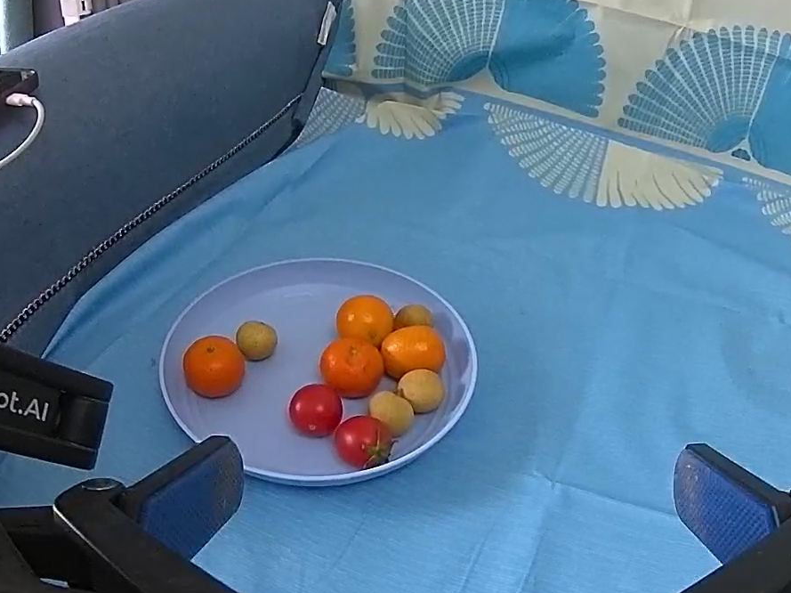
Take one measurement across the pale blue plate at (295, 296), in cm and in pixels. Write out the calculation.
Real size: about 19.0 cm
Edge pixels: (159, 372), (476, 372)
Size in pixels = 476 - 159 = 317 px
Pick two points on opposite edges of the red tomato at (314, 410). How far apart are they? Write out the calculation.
Real size: about 3.1 cm
Edge pixels: (287, 410), (342, 410)
Size in pixels = 342 - 287 = 55 px
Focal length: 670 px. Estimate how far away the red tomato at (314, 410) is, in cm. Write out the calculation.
Distance = focal length * real size / size in pixels = 670 * 3.1 / 55 = 37.8 cm
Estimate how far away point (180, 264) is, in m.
0.475
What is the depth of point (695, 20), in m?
0.616
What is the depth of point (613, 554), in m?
0.320
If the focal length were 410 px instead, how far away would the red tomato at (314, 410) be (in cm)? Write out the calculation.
Distance = focal length * real size / size in pixels = 410 * 3.1 / 55 = 23.1 cm
